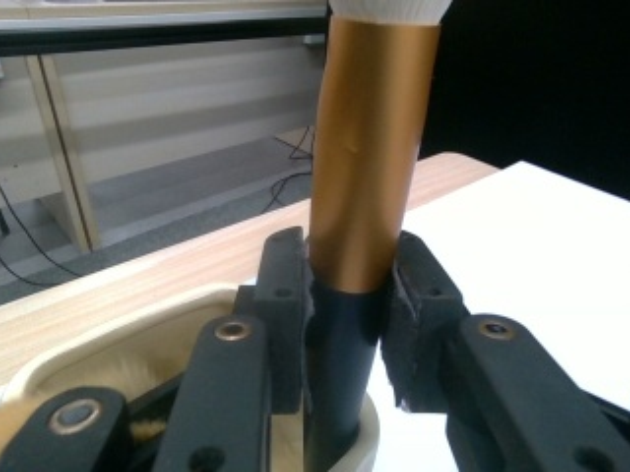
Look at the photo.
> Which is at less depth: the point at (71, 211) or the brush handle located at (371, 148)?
The brush handle located at (371, 148) is closest.
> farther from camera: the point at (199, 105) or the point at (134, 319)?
The point at (199, 105) is further.
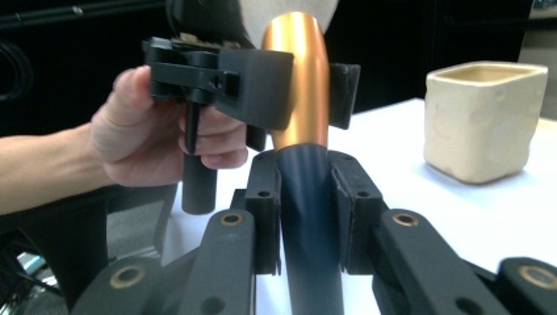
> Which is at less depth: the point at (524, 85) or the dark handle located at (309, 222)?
The dark handle located at (309, 222) is closest.
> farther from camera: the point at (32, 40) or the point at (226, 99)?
The point at (32, 40) is further.
